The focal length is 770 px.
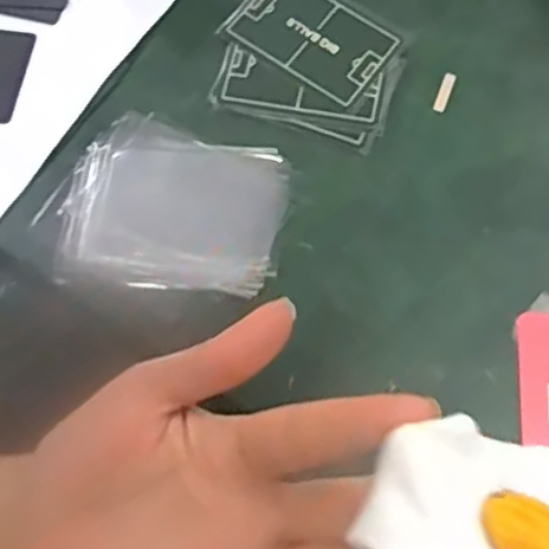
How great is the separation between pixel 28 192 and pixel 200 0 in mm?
134

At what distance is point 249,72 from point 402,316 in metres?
0.150

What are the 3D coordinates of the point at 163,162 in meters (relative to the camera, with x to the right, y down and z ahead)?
(-0.054, -0.056, 0.386)

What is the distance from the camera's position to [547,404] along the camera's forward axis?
34.1 centimetres

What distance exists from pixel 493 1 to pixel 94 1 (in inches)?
8.58

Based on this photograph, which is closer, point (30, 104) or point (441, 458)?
point (441, 458)

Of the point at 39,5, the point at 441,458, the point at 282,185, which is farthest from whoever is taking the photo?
the point at 39,5

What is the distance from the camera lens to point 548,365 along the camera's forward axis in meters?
0.344

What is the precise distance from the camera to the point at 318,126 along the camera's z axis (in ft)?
1.265

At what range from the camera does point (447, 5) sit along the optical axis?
39.1cm

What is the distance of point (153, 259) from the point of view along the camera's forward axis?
0.375m

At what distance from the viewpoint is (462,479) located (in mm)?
198

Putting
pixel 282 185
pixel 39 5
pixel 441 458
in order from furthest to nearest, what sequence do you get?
pixel 39 5
pixel 282 185
pixel 441 458

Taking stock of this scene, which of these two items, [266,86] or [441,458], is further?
[266,86]

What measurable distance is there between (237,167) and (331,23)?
94mm

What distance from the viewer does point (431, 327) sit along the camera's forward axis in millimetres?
353

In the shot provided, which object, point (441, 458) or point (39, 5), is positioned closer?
point (441, 458)

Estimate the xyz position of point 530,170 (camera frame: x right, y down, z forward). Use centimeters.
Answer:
(12.7, -5.1, 36.6)

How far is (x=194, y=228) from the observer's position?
14.89 inches

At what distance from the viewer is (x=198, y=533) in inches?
9.85

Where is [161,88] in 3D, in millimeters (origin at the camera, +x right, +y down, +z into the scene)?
(-58, -97, 399)

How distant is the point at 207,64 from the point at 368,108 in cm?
8.8

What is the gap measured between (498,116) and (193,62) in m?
0.162
